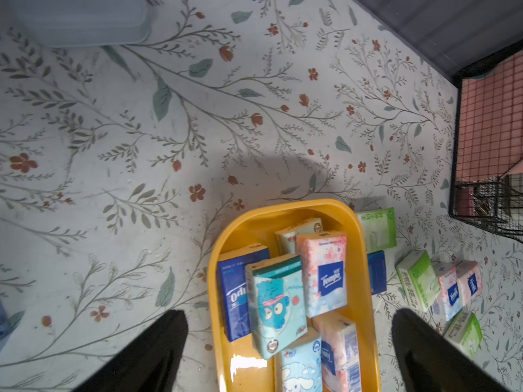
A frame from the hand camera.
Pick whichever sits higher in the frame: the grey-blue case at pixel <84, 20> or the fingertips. In the frame, the grey-blue case at pixel <84, 20> appears higher than the fingertips.
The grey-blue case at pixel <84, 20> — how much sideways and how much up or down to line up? Correction is 15.2 cm left and 12.4 cm up.
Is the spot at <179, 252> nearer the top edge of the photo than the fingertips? Yes.
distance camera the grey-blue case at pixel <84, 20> 16.7 cm from the camera.
